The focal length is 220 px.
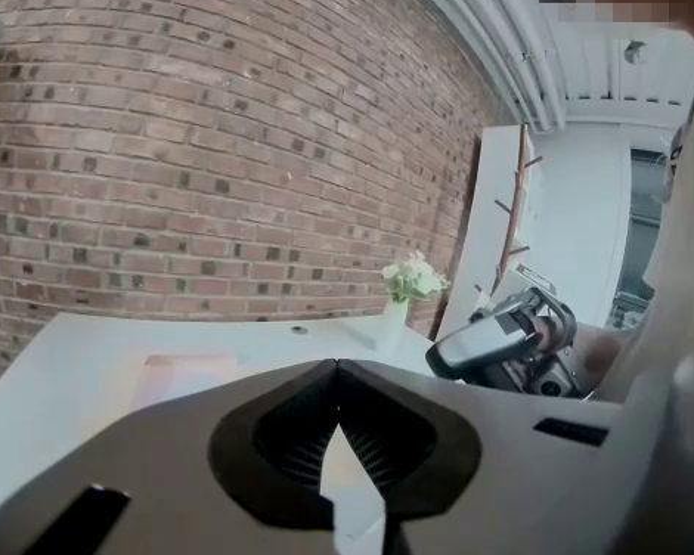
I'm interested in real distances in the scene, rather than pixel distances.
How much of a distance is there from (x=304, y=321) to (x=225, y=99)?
2.481 feet

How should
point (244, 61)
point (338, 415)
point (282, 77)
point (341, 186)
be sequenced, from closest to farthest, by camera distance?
1. point (338, 415)
2. point (244, 61)
3. point (282, 77)
4. point (341, 186)

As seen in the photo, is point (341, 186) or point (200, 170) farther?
point (341, 186)

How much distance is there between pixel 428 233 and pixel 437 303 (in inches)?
20.17

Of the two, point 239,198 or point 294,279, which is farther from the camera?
point 294,279

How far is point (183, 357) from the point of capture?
0.39 meters

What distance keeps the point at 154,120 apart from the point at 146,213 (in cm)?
24.6

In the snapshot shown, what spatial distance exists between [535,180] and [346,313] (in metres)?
1.66

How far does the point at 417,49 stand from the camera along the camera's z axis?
2.432ft

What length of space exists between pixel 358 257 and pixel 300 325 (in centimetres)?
35.0

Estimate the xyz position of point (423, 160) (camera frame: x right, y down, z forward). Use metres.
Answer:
(0.374, -0.561, 0.959)

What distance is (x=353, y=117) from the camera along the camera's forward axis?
2.254 ft

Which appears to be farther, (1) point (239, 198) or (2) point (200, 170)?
(1) point (239, 198)

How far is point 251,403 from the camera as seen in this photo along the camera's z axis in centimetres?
6.9

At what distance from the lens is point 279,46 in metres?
0.46

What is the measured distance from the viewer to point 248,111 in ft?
1.63

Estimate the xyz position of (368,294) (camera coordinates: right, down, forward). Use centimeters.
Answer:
(9.6, 7.7, 100.1)

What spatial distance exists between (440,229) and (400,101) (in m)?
0.71

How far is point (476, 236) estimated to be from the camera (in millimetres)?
1225

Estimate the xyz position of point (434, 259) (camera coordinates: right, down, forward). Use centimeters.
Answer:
(50.8, -10.0, 124.3)

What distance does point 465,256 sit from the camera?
1.28 m

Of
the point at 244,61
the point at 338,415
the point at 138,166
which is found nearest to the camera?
the point at 338,415

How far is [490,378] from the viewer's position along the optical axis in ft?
0.51
